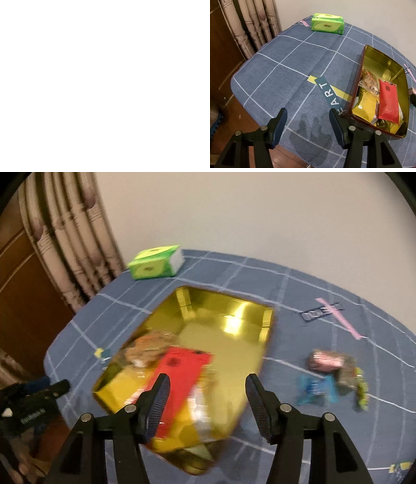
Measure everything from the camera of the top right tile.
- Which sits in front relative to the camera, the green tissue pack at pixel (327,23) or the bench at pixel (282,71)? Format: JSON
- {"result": "bench"}
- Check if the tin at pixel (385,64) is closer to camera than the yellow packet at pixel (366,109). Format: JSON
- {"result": false}
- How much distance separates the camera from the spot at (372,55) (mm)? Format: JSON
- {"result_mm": 258}
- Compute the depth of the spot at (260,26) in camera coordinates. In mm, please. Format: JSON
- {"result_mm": 558}
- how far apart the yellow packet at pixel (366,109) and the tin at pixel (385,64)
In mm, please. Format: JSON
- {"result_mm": 219}
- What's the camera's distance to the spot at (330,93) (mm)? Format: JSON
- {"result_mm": 207}
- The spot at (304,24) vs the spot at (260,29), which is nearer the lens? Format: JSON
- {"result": "spot at (304,24)"}
